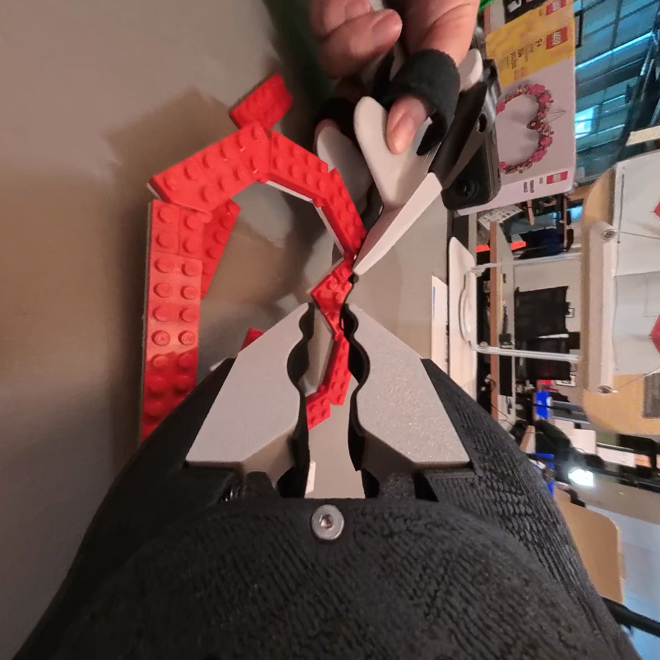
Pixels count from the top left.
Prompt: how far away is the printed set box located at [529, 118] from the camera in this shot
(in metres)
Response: 0.359 metres

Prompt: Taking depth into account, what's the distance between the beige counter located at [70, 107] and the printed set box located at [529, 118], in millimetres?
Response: 481 millimetres

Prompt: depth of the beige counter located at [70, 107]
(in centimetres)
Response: 9.0 centimetres

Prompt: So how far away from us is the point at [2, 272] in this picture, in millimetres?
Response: 78 millimetres

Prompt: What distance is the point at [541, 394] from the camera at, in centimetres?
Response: 327.5 centimetres

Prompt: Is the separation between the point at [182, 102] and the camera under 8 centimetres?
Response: No

